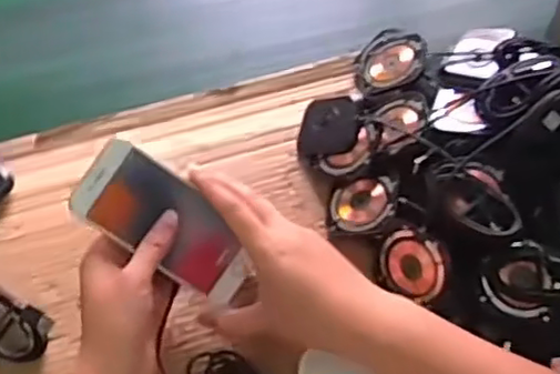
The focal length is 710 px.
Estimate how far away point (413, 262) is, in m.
0.52
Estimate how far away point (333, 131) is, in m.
0.60
